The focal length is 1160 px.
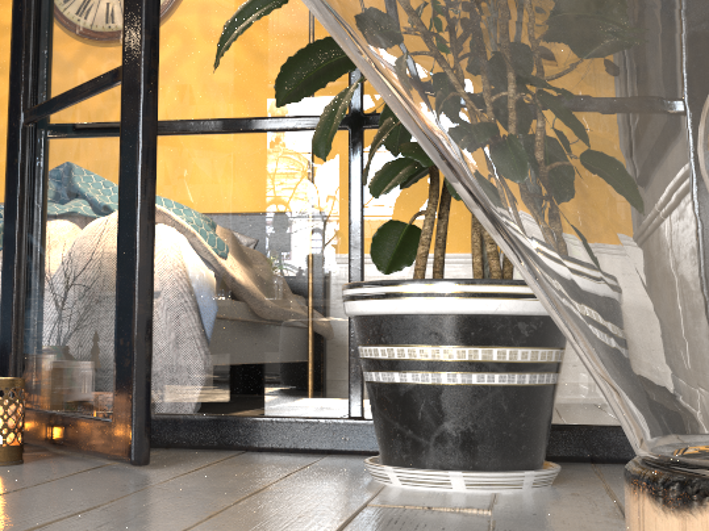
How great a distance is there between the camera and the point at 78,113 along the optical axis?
210 centimetres

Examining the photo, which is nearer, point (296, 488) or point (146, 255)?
point (296, 488)

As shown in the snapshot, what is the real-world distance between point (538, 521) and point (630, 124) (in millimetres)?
1206

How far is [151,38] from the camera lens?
1873 millimetres

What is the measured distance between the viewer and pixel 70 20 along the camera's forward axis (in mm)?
2155

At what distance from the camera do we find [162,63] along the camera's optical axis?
2.33 metres

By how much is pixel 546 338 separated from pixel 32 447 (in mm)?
1076

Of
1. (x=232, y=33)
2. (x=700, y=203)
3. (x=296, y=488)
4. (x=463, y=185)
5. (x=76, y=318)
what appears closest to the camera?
(x=700, y=203)

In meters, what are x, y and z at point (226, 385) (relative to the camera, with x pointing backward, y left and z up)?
(-2.26, 0.25, -0.23)

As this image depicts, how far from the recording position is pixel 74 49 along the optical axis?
6.99 ft

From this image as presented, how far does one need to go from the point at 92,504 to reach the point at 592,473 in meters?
0.87

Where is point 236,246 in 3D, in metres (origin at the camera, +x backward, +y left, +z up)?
(-2.28, 0.23, 0.04)

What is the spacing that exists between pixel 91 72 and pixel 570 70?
6.23ft

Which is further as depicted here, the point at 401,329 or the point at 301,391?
the point at 301,391

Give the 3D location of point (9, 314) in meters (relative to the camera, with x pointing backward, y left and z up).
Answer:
(-2.30, 0.69, -0.10)

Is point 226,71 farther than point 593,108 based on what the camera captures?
Yes

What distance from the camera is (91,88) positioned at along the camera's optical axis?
2038mm

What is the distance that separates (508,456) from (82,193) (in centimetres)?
89

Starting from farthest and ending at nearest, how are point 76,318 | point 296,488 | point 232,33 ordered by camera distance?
1. point 76,318
2. point 232,33
3. point 296,488

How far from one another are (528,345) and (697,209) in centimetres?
144

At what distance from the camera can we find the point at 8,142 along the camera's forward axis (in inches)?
93.0

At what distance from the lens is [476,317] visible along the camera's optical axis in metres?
1.66

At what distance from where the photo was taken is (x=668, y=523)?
309mm
